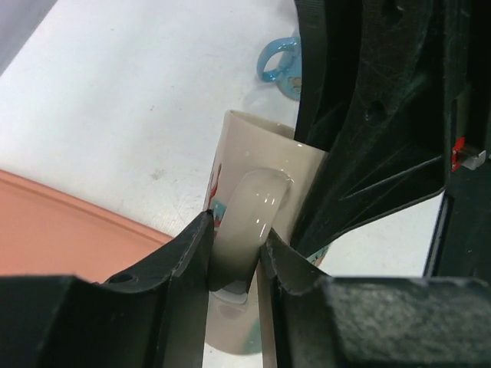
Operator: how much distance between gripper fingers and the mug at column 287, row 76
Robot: 14.3in.
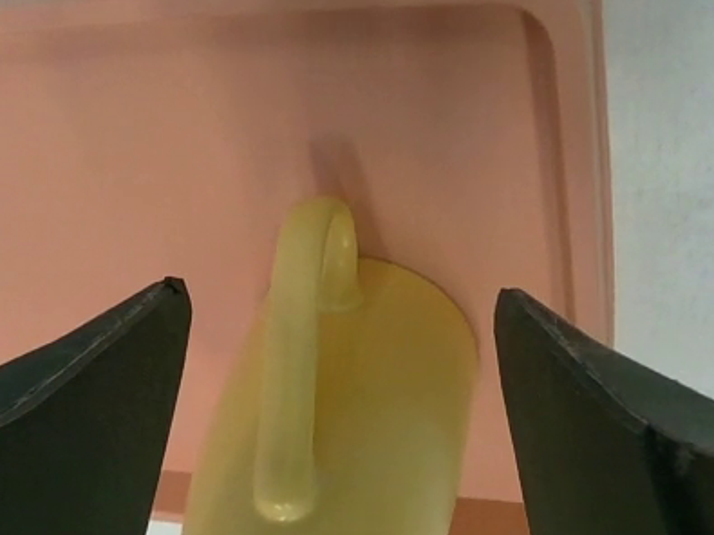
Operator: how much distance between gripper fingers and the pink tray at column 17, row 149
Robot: 6.2in.
